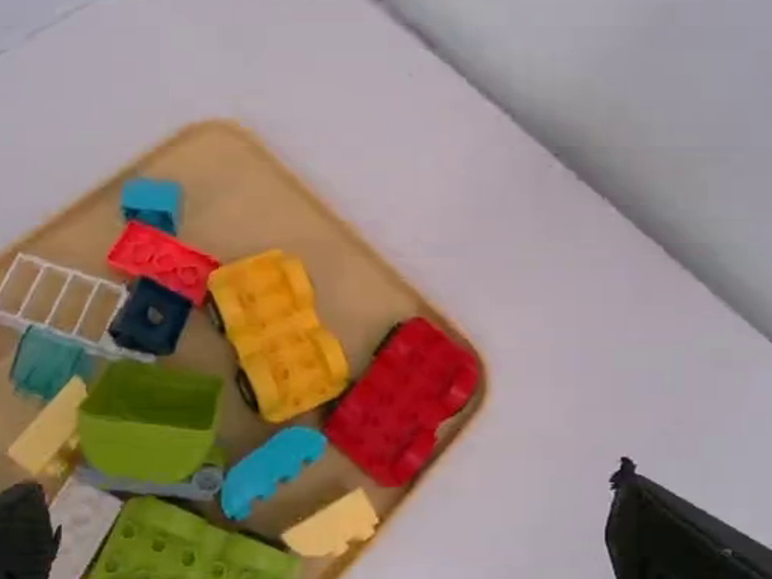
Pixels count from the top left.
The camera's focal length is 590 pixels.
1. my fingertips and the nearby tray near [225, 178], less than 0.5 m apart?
yes
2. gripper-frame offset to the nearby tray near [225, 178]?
0.070 m left, then 0.030 m down, then 0.321 m forward
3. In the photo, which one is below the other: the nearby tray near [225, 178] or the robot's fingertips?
the robot's fingertips
